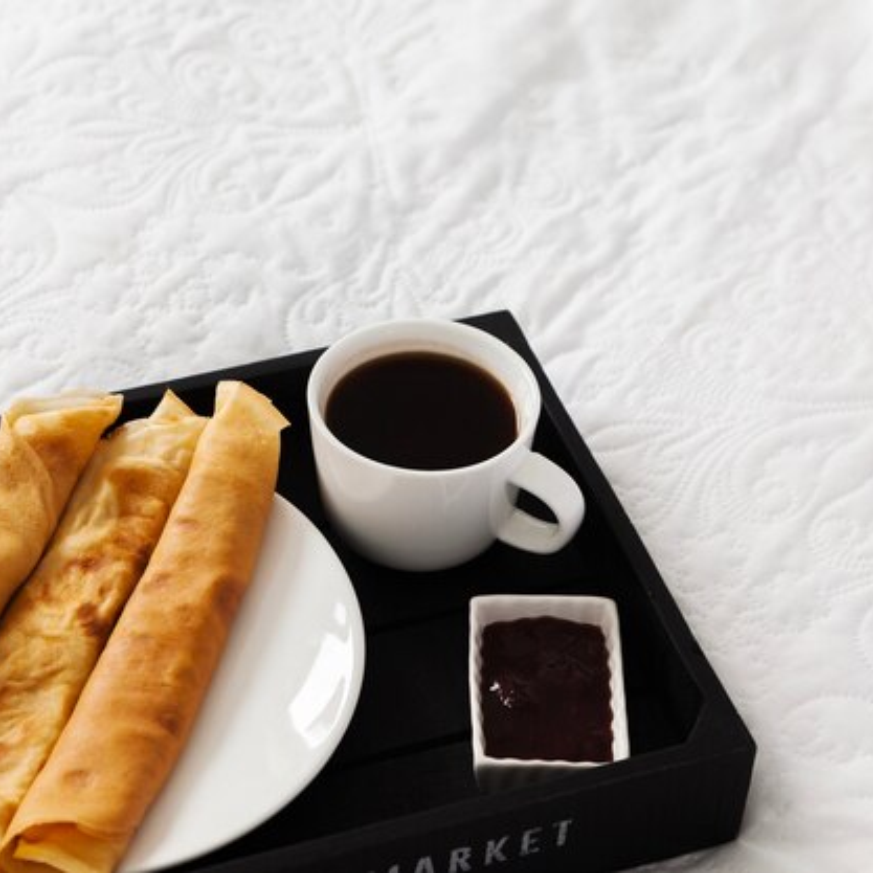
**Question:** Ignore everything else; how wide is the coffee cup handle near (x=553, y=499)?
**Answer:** 2.5 centimetres

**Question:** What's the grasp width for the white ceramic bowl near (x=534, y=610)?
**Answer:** 5.7 centimetres

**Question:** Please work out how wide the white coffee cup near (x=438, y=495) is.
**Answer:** 9.2 centimetres

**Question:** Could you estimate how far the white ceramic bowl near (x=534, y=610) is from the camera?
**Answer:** 90.0 centimetres

